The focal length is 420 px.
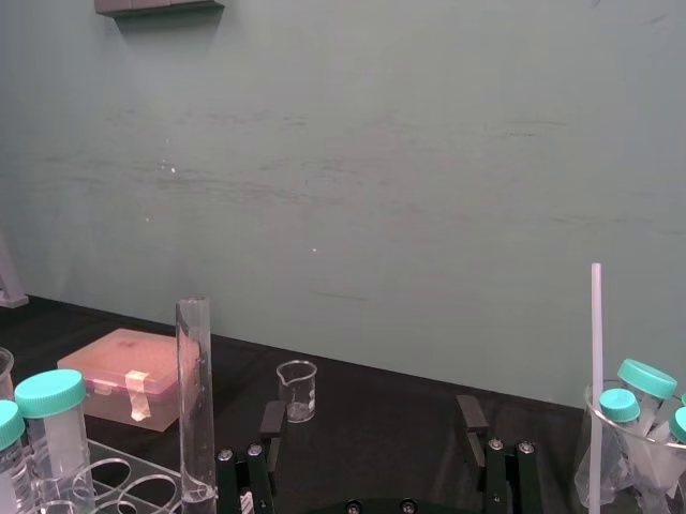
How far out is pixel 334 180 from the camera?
0.77 metres

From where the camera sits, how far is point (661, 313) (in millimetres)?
644

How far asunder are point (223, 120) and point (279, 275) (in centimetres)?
32.1

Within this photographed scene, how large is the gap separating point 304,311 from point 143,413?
19.17 inches

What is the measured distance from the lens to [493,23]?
24.37 inches

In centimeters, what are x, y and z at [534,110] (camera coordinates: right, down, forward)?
(28.2, -23.1, 63.2)

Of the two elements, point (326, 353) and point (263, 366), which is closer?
point (263, 366)

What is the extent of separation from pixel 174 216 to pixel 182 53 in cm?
32.7

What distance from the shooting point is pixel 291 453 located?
37.6 cm

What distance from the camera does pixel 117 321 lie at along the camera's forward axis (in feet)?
2.03

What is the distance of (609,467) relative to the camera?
1.009 feet

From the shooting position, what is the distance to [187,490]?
25.7cm

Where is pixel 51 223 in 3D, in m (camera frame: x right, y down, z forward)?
(-0.738, -0.102, 1.045)

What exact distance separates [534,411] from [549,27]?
52.7 centimetres

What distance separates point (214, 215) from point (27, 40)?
1.885ft

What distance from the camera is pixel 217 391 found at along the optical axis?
464mm

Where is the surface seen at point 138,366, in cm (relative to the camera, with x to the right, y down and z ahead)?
(-19.9, 9.9, 40.1)

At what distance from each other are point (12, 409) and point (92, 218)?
89.7 centimetres

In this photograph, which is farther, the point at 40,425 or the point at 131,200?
the point at 131,200

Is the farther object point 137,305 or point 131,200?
point 137,305

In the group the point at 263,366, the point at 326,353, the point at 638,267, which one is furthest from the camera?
the point at 326,353

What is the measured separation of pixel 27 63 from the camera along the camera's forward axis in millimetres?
932

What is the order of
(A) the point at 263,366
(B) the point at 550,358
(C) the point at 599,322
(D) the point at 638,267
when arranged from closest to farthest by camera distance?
(C) the point at 599,322
(A) the point at 263,366
(D) the point at 638,267
(B) the point at 550,358
